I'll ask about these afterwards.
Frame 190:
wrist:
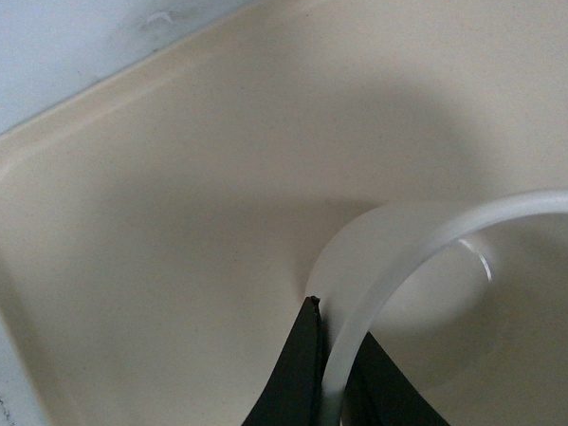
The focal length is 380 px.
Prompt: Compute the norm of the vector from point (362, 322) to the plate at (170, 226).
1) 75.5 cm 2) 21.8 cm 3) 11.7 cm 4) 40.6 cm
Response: 3)

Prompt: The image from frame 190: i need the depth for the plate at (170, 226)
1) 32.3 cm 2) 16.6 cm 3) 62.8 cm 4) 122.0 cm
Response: 2)

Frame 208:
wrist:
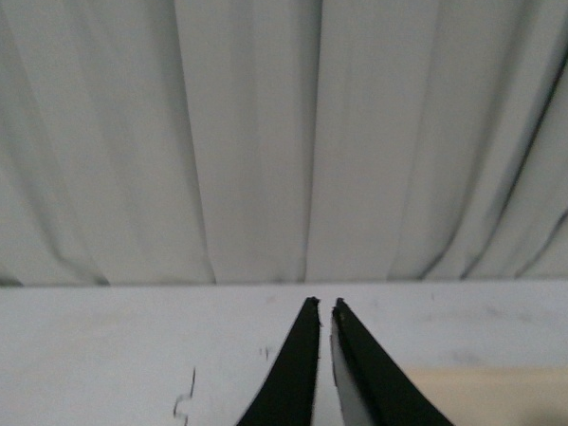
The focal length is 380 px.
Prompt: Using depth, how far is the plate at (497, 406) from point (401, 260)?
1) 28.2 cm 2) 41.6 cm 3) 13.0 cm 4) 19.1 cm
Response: 4)

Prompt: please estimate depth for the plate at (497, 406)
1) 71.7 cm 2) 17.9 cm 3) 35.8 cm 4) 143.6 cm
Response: 3)

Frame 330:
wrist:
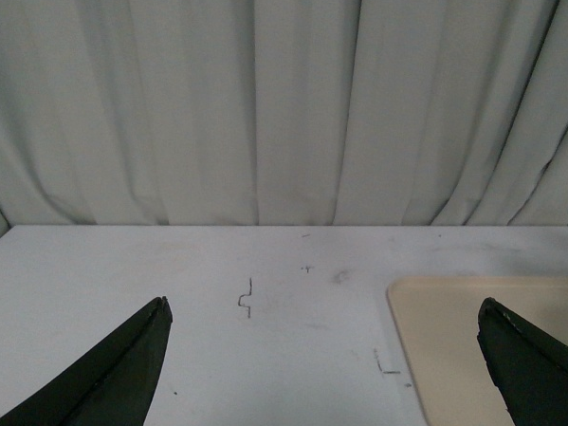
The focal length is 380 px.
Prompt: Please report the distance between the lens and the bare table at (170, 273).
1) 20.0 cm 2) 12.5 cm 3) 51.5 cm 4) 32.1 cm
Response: 3)

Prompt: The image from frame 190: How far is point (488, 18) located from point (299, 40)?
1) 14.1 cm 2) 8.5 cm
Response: 2)

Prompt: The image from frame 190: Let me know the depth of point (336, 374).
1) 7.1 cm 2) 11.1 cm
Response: 1)

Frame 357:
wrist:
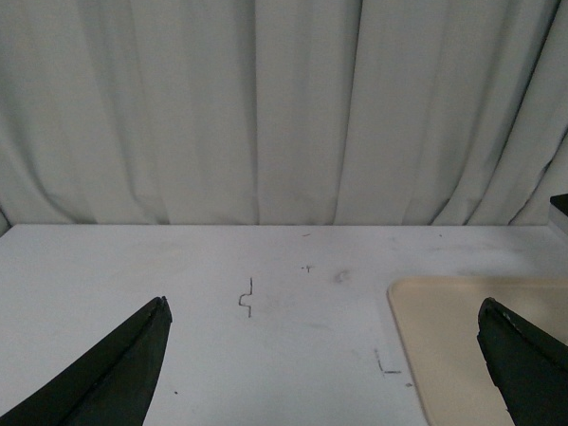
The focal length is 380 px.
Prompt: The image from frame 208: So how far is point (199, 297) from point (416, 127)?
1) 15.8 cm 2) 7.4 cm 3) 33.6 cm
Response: 3)

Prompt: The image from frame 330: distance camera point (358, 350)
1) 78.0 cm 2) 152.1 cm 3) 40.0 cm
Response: 3)

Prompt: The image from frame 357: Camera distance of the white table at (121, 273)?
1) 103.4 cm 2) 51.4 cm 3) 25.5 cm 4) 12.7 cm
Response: 2)

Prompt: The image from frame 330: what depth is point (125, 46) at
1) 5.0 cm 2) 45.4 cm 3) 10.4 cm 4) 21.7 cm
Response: 2)

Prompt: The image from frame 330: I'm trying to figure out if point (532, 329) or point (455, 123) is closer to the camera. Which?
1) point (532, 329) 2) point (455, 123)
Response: 1)

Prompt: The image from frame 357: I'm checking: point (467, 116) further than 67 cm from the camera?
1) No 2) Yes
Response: 1)

